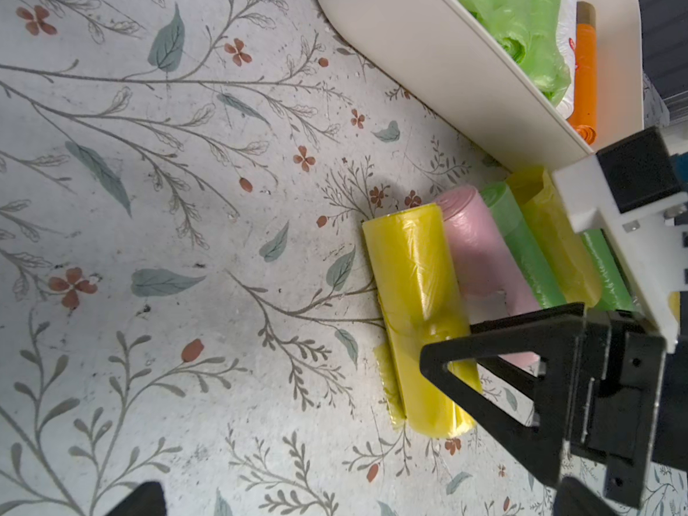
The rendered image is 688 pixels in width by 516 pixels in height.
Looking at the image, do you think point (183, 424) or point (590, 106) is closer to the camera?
point (183, 424)

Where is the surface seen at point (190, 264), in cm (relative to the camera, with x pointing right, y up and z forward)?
(-7.3, -0.3, 19.0)

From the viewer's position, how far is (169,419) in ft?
0.57

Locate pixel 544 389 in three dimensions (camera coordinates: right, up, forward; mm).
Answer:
(83, -51, 156)

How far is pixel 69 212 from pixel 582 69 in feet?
1.53

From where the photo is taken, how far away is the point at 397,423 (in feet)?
0.83

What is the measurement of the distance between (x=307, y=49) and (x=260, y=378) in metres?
0.19

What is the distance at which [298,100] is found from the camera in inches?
9.42

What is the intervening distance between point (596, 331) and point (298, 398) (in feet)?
0.48

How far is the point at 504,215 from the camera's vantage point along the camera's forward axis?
29.0cm

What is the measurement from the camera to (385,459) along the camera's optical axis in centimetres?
24.3

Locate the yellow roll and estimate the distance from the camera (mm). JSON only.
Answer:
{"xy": [422, 290], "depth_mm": 222}

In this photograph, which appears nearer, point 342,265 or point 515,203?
point 342,265

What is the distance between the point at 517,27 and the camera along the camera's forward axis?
310 mm

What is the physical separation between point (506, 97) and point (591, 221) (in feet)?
0.43

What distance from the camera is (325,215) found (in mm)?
241

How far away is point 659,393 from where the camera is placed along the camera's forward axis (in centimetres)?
13.7

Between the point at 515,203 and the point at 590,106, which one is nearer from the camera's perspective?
the point at 515,203
